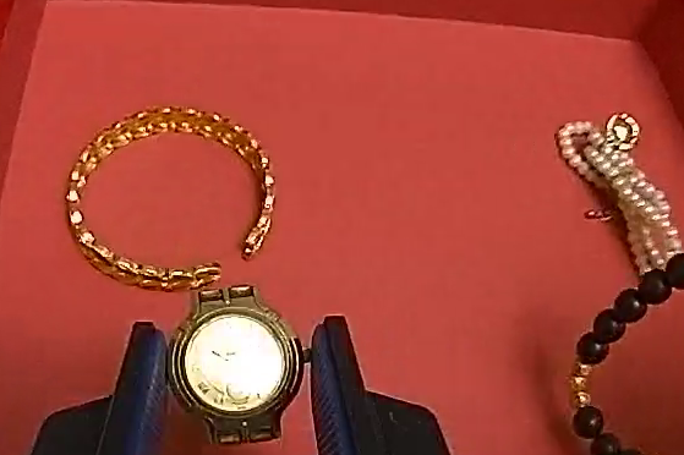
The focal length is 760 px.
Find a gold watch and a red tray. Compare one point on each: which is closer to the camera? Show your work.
Gold watch: pixel (237, 356), depth: about 12.3 cm
Red tray: pixel (408, 53), depth: about 25.7 cm
Comparison: 12.3 < 25.7
Answer: gold watch
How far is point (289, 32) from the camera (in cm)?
25.8
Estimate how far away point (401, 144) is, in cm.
23.2
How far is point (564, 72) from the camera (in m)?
0.26
